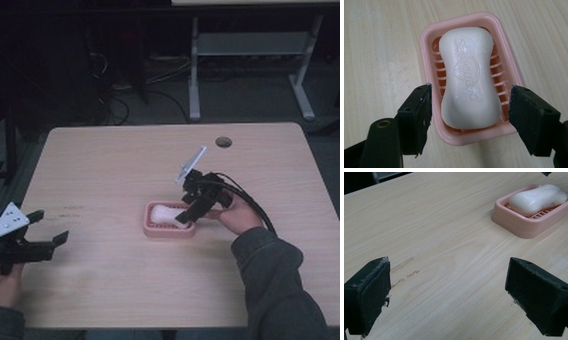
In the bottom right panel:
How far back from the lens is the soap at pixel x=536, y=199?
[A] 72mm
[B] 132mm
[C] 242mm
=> [C]
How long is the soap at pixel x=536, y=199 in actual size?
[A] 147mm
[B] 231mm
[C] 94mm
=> [C]
